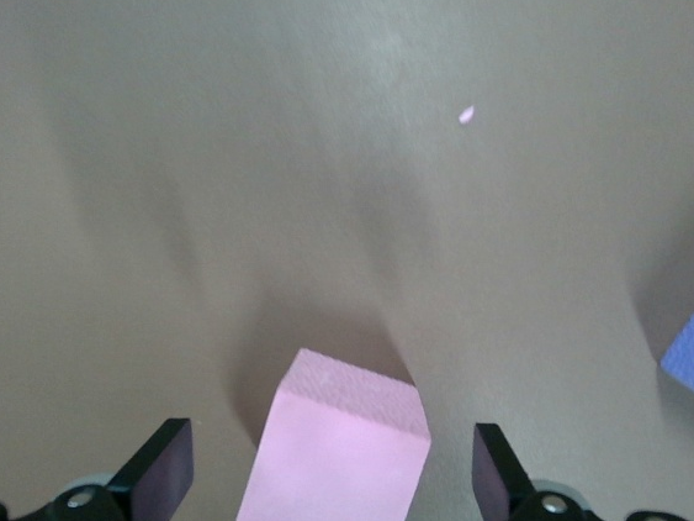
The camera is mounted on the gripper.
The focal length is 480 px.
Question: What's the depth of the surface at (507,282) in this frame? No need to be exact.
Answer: 22 cm.

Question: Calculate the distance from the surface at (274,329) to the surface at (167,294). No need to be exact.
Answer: 5 cm.

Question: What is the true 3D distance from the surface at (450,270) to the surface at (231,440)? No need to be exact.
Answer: 14 cm.

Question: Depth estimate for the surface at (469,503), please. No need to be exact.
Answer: 23 cm.

